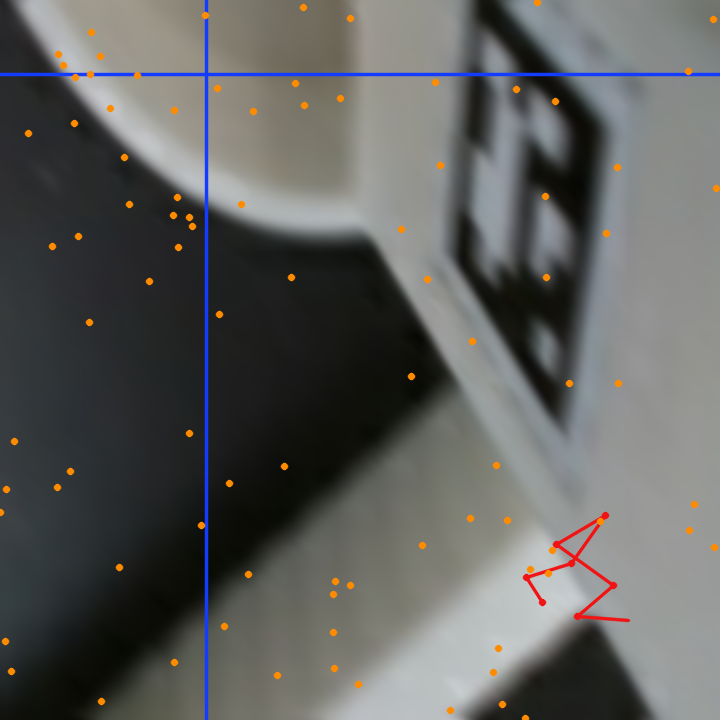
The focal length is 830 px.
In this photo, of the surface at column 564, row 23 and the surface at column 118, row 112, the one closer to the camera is the surface at column 564, row 23.
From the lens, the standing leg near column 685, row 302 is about 6.8 cm away.
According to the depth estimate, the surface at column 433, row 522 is 16.1 cm from the camera.
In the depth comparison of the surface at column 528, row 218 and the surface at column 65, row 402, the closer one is the surface at column 528, row 218.
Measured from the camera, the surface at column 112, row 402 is 15.8 cm away.
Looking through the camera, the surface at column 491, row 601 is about 15.8 cm away.
